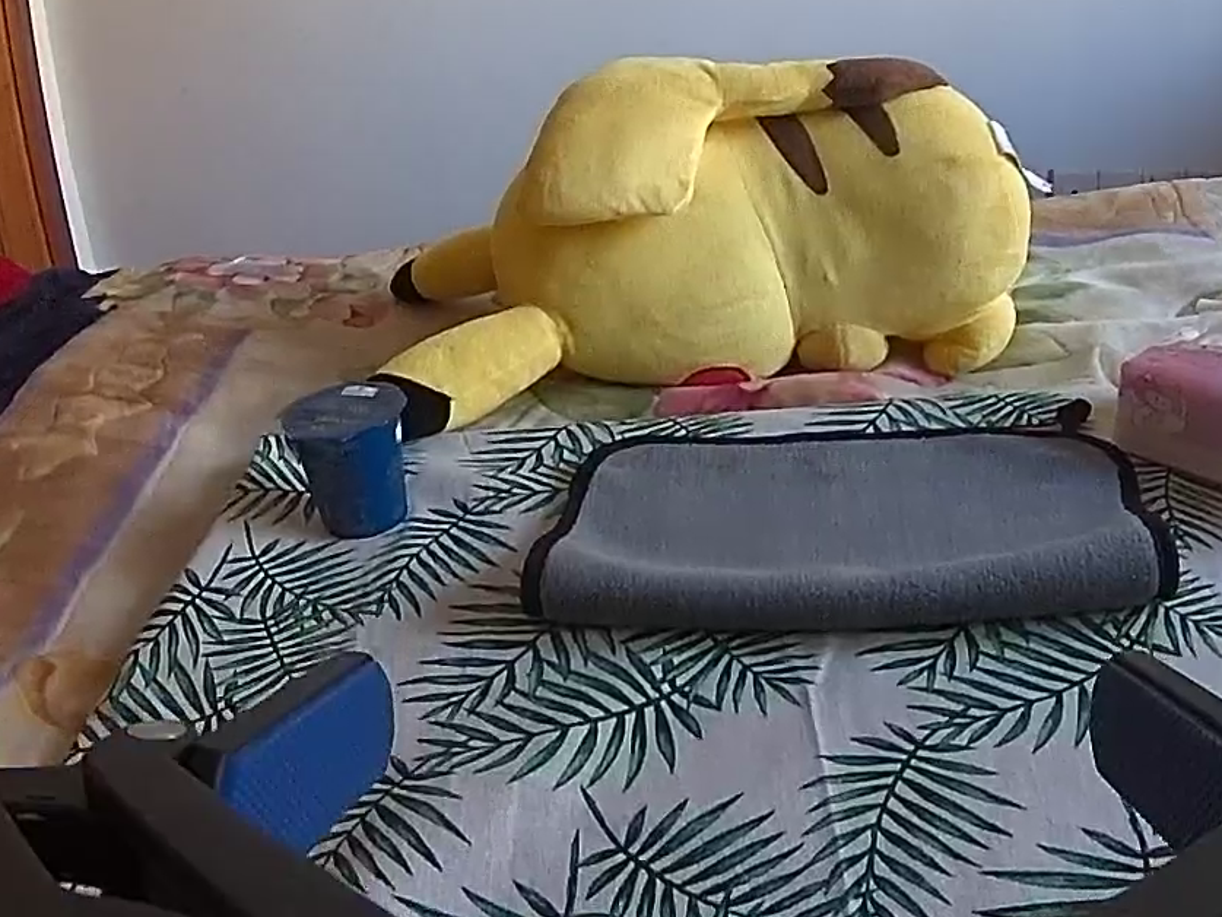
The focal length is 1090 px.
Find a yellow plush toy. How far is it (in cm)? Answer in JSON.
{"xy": [755, 238], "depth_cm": 74.6}
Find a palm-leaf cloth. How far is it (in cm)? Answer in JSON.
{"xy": [739, 787], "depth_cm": 38.9}
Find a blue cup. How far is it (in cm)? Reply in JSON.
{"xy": [349, 459], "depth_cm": 53.9}
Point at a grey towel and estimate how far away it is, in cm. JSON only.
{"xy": [843, 532], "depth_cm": 53.3}
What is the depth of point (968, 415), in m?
0.66
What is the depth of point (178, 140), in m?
1.71
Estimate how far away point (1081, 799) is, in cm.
37.3
